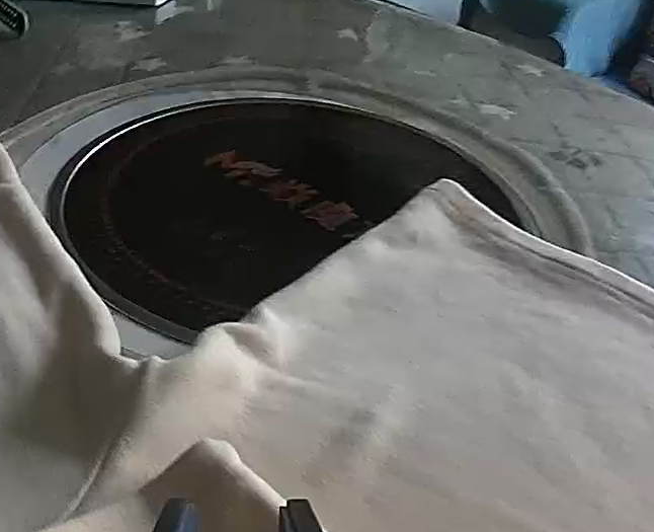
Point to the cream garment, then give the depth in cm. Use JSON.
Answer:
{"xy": [438, 384], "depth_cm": 26.0}

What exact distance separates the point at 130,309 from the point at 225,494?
11.4cm

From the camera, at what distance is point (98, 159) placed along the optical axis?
382 mm

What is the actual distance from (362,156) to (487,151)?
8.2 centimetres

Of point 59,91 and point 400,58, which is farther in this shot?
point 400,58

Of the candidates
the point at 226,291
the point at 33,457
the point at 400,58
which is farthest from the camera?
the point at 400,58

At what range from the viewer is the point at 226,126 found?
1.411 feet

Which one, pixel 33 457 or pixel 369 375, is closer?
pixel 33 457

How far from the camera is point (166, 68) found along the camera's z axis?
487 millimetres

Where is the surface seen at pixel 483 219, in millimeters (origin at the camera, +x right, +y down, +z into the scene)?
(76, -23, 358)

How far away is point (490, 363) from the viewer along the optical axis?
273 mm

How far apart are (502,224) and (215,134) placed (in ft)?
0.556

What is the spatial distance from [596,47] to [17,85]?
137.3 centimetres

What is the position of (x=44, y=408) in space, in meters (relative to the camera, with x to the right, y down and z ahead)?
(-0.092, 0.046, 0.229)

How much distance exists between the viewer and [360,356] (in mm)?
266

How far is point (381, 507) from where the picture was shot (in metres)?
0.211

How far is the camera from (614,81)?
5.150 ft

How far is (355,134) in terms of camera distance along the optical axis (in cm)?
44.1
